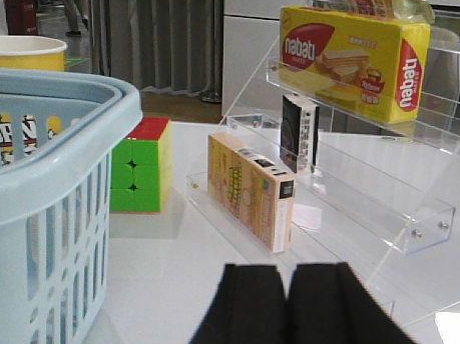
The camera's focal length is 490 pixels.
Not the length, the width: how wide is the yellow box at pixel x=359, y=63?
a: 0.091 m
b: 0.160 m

a

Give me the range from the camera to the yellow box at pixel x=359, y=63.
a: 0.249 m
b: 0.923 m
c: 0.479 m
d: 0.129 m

c

